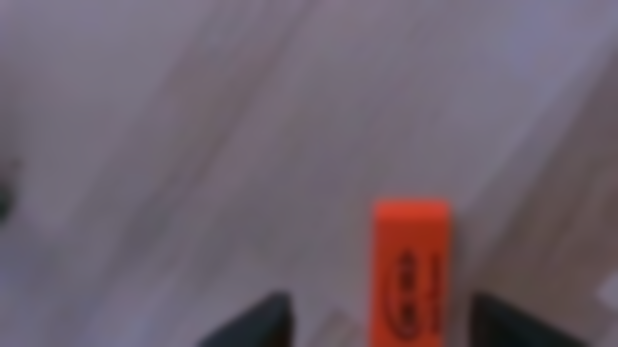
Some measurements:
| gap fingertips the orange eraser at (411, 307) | 0.018 metres |
